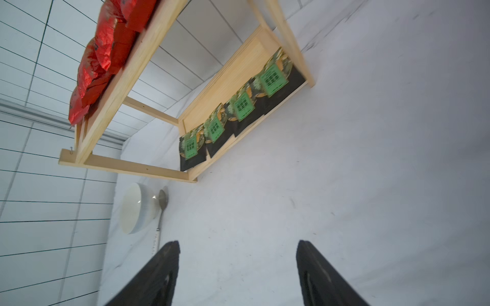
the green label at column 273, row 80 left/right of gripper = right
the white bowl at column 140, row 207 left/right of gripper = left
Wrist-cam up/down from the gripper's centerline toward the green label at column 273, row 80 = up
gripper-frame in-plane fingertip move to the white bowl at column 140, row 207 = 239 mm left, 207 mm down
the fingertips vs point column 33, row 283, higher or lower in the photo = higher
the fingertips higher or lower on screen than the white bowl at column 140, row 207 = lower
